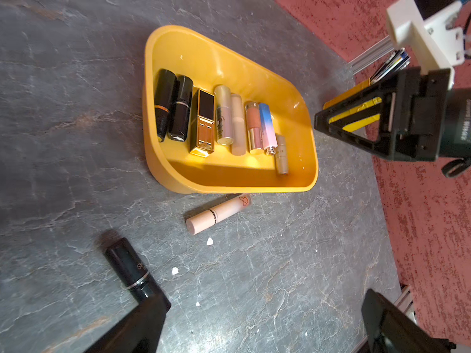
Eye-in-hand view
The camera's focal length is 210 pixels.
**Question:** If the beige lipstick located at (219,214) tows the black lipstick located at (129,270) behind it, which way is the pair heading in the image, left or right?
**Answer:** Right.

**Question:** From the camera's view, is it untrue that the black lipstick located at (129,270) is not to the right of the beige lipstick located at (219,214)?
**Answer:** No.

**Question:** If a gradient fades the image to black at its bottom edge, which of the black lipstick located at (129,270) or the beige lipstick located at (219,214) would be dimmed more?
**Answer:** The black lipstick.

